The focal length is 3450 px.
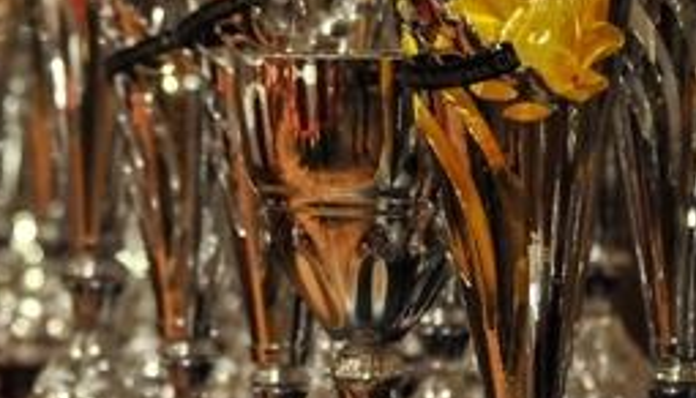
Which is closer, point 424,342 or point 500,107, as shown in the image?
point 500,107

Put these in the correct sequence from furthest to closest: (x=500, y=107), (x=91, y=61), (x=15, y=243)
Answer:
1. (x=15, y=243)
2. (x=91, y=61)
3. (x=500, y=107)

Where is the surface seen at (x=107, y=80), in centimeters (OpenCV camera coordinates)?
(-18, -9, 253)

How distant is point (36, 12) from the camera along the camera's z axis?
275 cm

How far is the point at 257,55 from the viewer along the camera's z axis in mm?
1931

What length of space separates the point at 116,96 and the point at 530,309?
685 millimetres

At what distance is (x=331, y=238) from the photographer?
1928 millimetres

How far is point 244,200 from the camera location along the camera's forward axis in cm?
221

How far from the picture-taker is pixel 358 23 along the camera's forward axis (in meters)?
2.21

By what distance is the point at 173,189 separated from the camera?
2406 millimetres

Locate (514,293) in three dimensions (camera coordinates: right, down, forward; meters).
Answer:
(0.09, 0.05, 1.83)

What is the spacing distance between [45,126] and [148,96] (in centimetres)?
58

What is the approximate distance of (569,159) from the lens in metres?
1.81

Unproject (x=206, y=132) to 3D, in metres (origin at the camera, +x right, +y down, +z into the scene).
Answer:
(-0.10, -0.05, 2.38)

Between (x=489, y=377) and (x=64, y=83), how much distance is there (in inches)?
36.1

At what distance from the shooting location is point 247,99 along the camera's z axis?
1.93 meters

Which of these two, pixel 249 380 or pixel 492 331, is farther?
pixel 249 380

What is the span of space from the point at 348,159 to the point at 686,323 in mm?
297

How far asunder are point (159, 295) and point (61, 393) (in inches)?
10.1

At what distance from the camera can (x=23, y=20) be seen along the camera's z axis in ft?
10.7

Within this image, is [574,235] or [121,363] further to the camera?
[121,363]

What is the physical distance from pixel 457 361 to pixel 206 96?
261 mm

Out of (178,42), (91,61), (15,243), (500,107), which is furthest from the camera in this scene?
(15,243)
